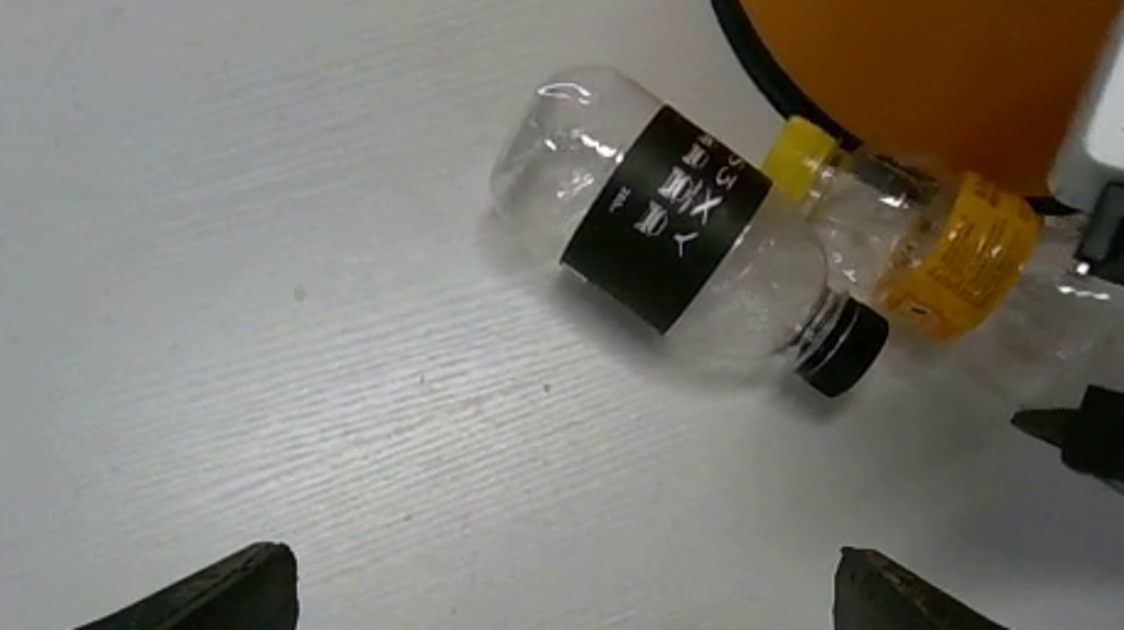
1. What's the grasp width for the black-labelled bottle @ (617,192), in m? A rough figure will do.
0.06 m
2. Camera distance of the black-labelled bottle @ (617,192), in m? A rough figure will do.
0.30 m
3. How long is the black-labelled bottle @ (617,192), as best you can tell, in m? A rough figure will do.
0.14 m
